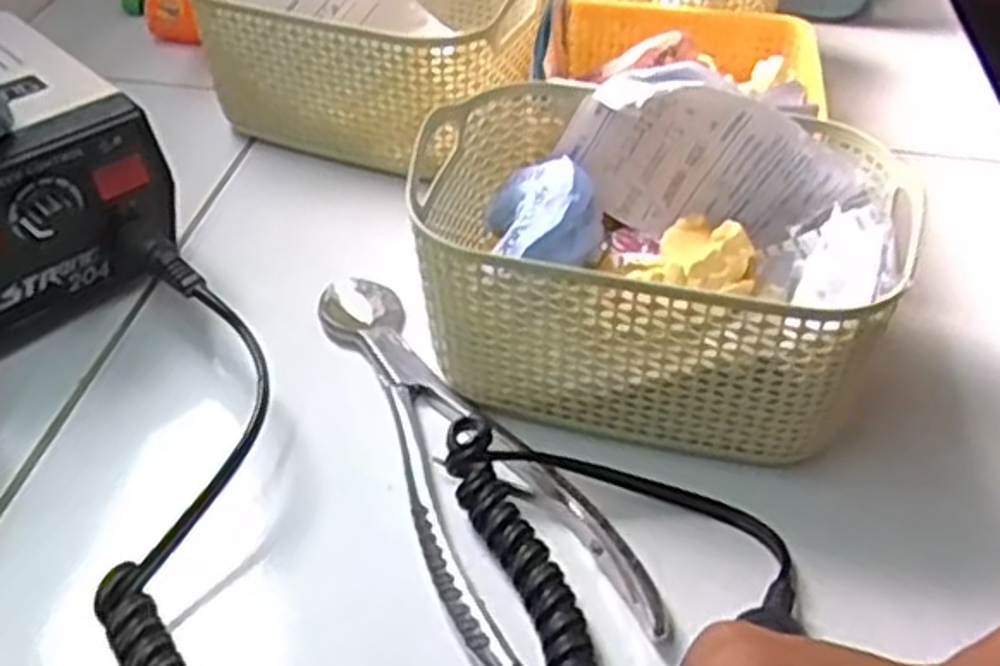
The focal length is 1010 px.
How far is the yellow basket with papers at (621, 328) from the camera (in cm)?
37.9
